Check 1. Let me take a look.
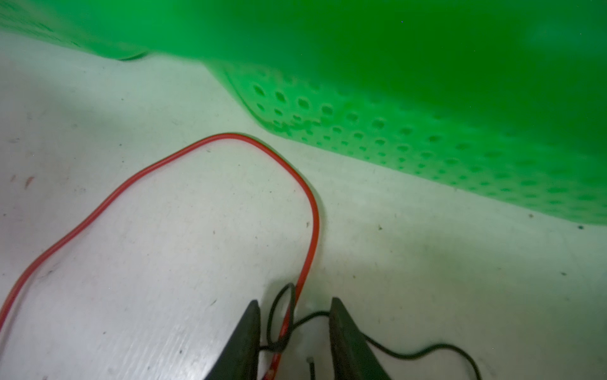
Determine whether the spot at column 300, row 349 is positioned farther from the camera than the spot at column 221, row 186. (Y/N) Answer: N
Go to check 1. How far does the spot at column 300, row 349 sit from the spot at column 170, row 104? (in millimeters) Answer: 151
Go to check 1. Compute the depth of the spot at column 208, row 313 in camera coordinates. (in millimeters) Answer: 104
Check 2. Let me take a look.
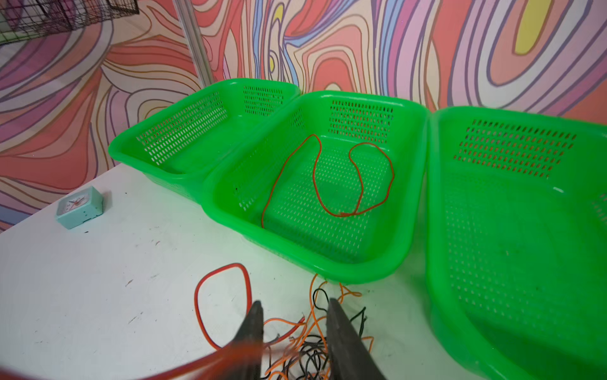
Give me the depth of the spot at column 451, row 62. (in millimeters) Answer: 366
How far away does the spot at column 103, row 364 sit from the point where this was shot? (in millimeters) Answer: 244
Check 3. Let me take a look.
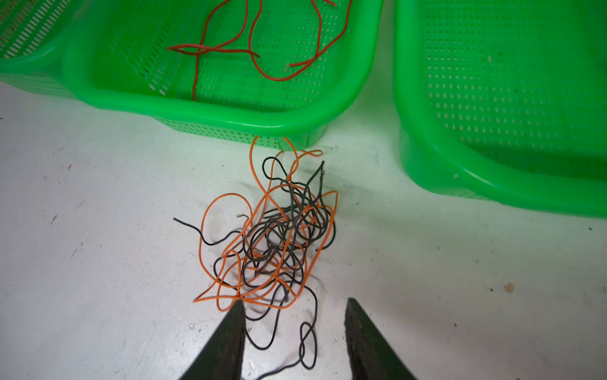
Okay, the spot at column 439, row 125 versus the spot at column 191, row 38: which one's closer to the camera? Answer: spot at column 439, row 125
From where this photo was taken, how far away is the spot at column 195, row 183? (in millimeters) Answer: 241
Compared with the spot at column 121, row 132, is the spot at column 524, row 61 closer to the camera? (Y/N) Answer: Y
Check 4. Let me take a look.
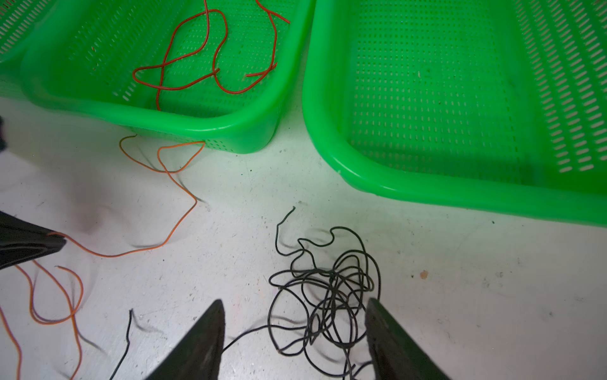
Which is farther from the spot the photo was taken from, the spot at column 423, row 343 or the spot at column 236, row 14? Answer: spot at column 236, row 14
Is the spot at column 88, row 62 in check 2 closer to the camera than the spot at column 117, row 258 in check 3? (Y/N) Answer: N
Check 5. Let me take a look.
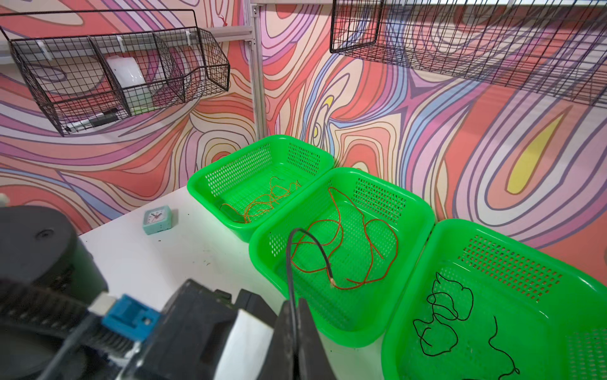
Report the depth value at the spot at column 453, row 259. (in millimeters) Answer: 469
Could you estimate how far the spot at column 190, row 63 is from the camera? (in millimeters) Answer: 609
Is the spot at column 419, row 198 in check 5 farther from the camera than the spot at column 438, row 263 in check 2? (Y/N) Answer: Y
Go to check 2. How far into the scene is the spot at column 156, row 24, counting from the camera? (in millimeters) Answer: 567
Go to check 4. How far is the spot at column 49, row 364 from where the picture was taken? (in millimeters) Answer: 202
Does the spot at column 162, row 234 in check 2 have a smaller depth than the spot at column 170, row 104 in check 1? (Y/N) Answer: N
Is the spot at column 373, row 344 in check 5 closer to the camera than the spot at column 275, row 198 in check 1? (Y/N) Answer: N
